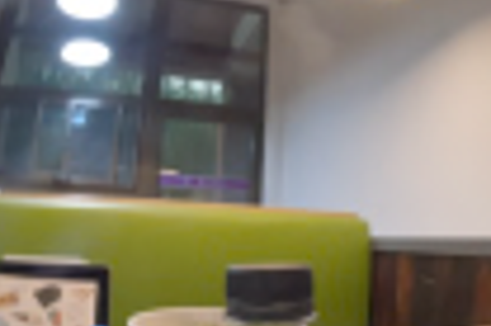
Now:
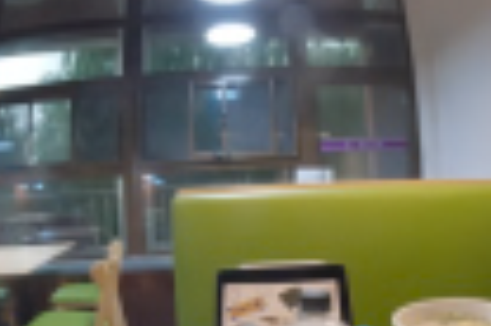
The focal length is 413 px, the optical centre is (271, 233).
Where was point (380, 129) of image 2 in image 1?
[226, 170]
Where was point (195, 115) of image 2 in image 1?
[41, 134]
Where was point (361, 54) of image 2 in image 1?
[220, 93]
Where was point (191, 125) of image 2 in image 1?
[35, 143]
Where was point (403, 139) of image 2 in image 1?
[245, 179]
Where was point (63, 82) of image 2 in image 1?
out of view
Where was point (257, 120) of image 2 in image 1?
[100, 146]
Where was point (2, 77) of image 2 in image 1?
out of view
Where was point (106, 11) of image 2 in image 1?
out of view
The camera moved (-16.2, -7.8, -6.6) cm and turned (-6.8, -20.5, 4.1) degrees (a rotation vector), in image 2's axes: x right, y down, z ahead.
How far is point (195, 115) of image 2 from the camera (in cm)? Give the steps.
Same point in image 1: (41, 134)
Lens distortion: too large to triangulate
Depth by eye ≈ 312.2 cm
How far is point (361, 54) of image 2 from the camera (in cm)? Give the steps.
Same point in image 1: (220, 93)
Lens distortion: too large to triangulate
Depth by eye ≈ 321.8 cm
